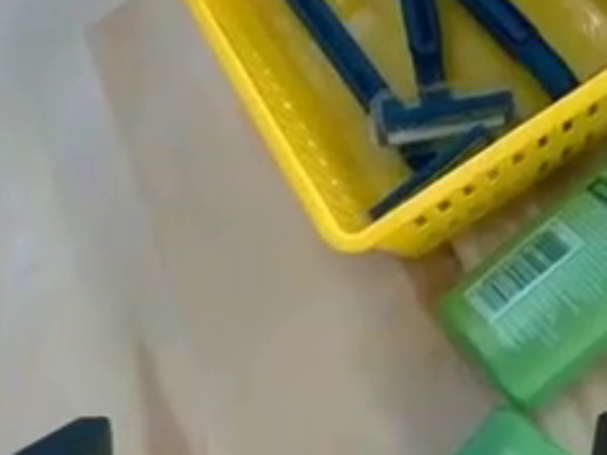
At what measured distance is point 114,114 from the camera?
0.313 m

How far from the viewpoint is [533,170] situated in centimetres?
22.8

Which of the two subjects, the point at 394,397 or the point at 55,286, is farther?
the point at 55,286

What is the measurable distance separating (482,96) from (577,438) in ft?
0.329

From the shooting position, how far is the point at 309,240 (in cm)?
26.5

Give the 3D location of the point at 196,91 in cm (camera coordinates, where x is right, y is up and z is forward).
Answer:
(-3.8, 4.8, 30.2)

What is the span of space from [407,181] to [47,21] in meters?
0.178

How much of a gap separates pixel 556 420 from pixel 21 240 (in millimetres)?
200

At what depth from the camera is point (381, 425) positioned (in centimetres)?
23.5

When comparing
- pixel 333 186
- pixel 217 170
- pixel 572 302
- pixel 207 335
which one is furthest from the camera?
pixel 217 170

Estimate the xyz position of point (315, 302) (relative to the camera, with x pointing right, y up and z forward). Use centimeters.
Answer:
(0.4, -2.3, 25.7)

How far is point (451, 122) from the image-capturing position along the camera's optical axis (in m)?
0.246

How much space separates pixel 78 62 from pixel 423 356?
0.599 feet

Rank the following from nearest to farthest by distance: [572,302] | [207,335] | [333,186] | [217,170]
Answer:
[572,302] → [333,186] → [207,335] → [217,170]

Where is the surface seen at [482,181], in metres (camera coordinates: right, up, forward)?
(0.044, 0.011, 0.210)

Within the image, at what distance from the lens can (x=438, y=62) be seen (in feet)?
0.848

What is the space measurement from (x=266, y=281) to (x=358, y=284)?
0.102 ft

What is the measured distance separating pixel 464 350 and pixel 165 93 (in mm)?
151

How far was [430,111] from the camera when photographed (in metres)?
0.247

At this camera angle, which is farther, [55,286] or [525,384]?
[55,286]

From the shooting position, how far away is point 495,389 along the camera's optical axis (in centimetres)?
22.7

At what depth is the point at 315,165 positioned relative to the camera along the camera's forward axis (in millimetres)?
225
